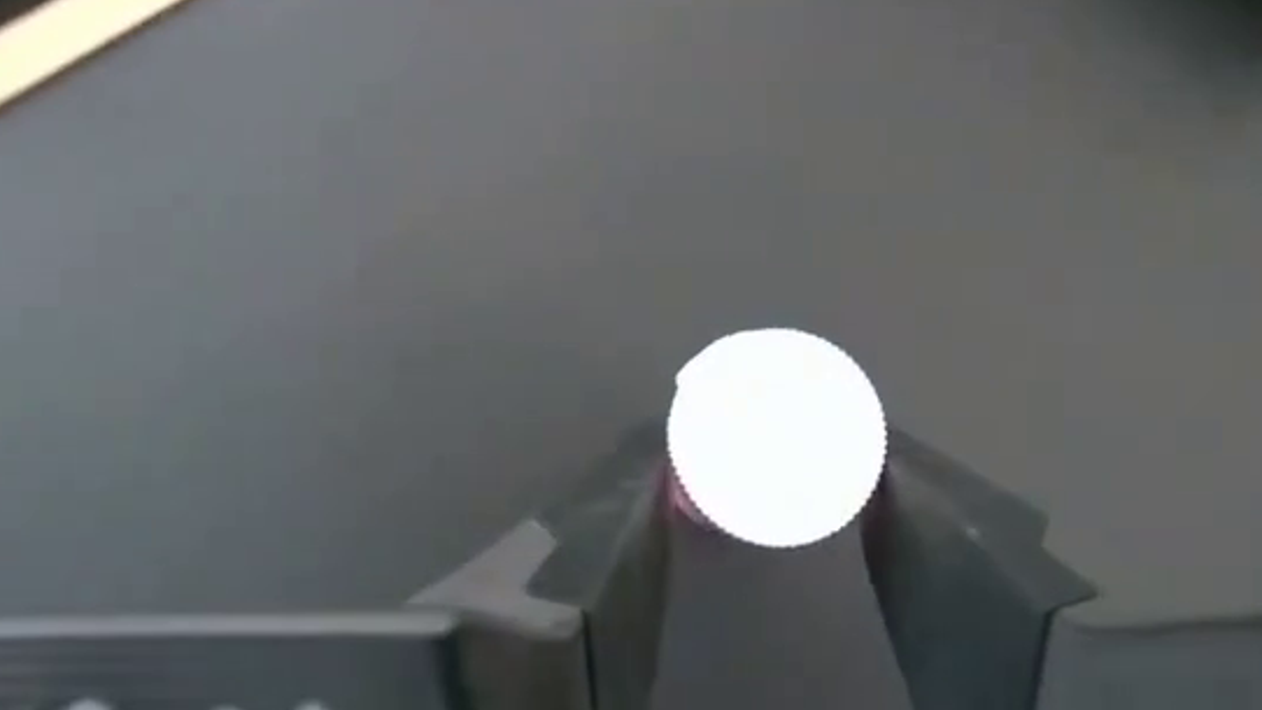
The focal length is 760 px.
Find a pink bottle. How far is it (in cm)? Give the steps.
Position in the image: (776, 443)
Opposite edges: (776, 329), (776, 548)
Span in pixels = 548 - 329 = 219 px
True span ≈ 2.7 cm
Distance from the camera = focal length * true span / span in pixels = 760 * 2.7 / 219 = 9.4 cm
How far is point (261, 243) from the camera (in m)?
0.15
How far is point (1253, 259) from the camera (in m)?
0.18
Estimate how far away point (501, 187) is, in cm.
16.3
